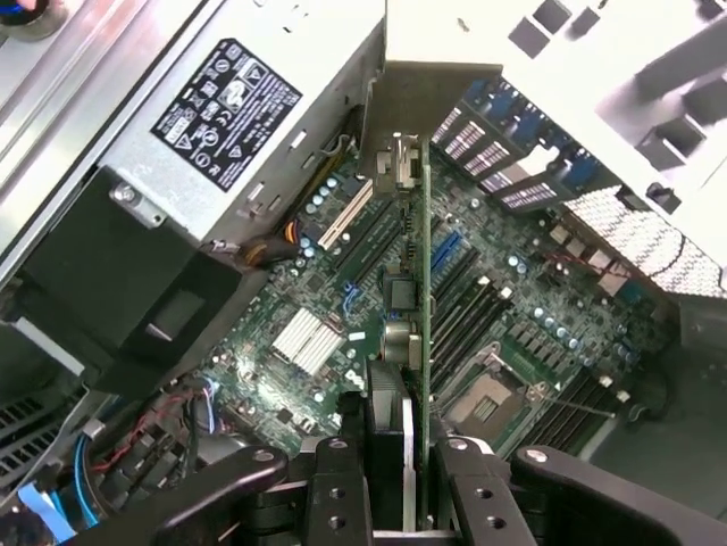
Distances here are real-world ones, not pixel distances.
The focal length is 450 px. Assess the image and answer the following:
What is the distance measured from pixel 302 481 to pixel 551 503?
0.179ft

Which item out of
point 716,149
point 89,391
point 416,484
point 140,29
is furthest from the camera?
point 716,149

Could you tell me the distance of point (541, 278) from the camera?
1.247 feet

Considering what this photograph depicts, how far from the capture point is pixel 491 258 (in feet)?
1.25

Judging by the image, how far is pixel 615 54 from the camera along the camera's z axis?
1.279ft

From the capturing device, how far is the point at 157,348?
250 mm

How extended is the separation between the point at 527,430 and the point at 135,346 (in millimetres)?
319

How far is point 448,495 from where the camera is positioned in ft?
0.30

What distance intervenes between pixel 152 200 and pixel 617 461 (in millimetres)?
385

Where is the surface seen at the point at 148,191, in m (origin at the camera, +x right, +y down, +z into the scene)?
(-0.110, -0.045, 0.229)

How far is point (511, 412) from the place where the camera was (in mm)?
385

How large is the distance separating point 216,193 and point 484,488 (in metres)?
0.19

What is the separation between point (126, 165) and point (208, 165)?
0.138ft

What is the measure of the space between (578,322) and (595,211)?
0.11 m

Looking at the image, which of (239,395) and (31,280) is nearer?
(31,280)

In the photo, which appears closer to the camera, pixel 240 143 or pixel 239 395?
pixel 240 143

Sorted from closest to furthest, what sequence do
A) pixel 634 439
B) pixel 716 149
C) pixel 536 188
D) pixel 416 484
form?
pixel 416 484
pixel 536 188
pixel 634 439
pixel 716 149

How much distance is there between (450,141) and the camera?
0.34 meters

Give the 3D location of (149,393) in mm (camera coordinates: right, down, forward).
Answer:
(-130, 70, 272)

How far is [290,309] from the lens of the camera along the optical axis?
37.6 cm

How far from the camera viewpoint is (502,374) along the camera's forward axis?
38.3 centimetres

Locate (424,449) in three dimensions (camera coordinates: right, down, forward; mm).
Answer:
(16, 44, 114)
